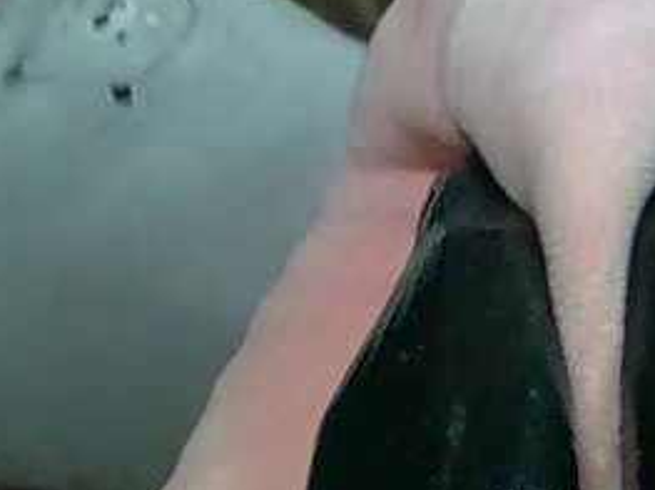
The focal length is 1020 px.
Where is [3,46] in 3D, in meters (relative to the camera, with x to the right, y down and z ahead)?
(-0.141, -0.089, 0.465)

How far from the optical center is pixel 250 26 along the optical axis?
1.465 ft

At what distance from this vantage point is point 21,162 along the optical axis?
0.42 metres

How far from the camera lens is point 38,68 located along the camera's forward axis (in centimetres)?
44.0

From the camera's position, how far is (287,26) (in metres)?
0.45

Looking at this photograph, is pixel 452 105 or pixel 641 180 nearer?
pixel 641 180

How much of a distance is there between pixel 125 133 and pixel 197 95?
0.103 ft

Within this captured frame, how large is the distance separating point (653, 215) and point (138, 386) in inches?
13.38

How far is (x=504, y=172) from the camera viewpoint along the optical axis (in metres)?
0.08

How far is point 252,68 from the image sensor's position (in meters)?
0.43

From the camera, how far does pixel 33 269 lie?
40.9 centimetres

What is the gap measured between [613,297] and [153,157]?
0.35 m

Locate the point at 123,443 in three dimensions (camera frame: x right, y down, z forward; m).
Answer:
(-0.074, 0.072, 0.406)

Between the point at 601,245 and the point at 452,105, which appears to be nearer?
the point at 601,245

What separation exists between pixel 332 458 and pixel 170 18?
0.40 m

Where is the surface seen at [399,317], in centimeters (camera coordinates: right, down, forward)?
(0.5, 0.5, 6.9)

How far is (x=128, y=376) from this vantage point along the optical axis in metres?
0.40

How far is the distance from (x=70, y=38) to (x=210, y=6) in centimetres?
5.9

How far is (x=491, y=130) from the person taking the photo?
83 millimetres
